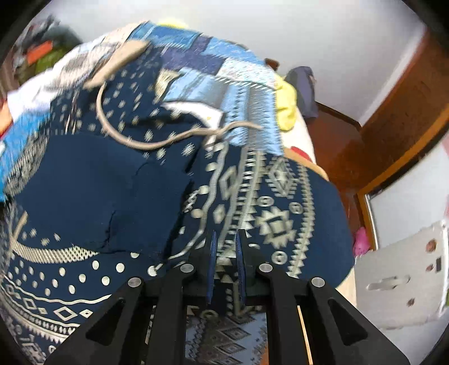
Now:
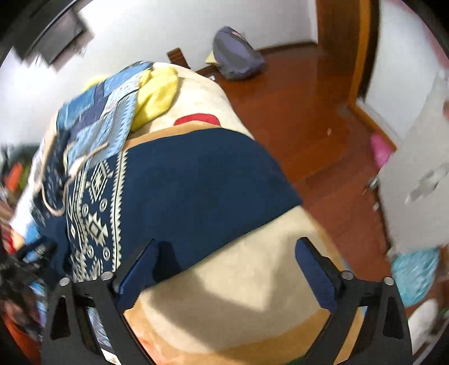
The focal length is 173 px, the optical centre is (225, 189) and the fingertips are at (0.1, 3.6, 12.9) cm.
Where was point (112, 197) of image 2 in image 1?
[304, 206]
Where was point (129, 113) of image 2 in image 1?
[272, 111]
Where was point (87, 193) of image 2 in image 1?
[264, 181]
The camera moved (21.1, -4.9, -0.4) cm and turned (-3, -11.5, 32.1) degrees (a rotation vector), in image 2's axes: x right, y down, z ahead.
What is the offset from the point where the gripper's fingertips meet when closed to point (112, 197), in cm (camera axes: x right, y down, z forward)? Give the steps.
In image 1: (304, 206)
Lens distortion: too large to triangulate
Estimated depth ≈ 14.1 cm
Right of the camera ≈ -11.0 cm
Down from the camera ≈ 0.8 cm
From the fingertips = (right, down, depth) - fingertips = (-11.0, 0.8, 14.1) - (0.1, 3.6, 12.9) = (-11.1, -2.8, 1.2) cm
Between the fingers? no
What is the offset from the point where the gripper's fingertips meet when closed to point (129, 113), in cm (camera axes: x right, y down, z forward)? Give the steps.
In image 1: (272, 111)
Lens distortion: too large to triangulate
Estimated depth ≈ 24.8 cm
Right of the camera ≈ -17.0 cm
Down from the camera ≈ -13.4 cm
From the fingertips = (right, down, depth) - fingertips = (-17.0, -13.4, 24.8) - (0.1, 3.6, 12.9) = (-17.1, -17.0, 11.9) cm
Between the fingers? no
